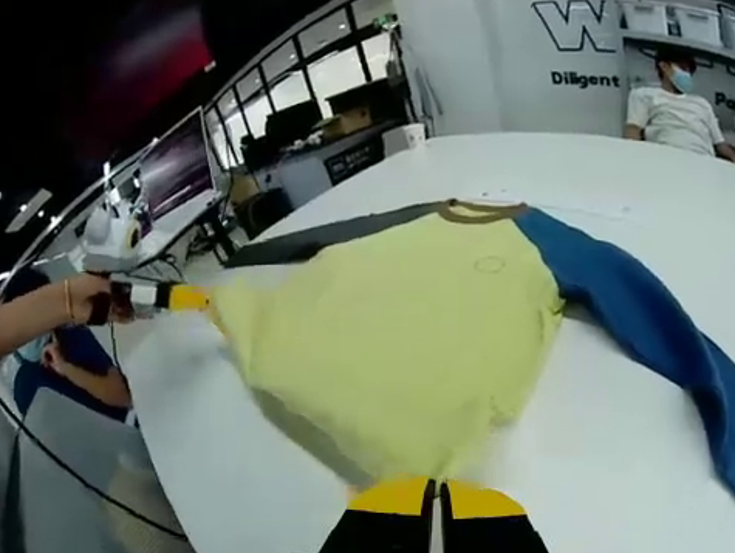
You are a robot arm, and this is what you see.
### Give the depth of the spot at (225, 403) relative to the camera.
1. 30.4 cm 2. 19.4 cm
1

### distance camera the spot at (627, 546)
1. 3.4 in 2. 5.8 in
1

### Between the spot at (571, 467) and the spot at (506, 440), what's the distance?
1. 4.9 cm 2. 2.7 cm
1

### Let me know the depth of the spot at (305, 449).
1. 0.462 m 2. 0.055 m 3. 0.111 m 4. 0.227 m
4

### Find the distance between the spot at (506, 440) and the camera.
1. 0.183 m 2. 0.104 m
1

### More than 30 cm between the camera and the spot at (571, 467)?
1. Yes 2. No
2

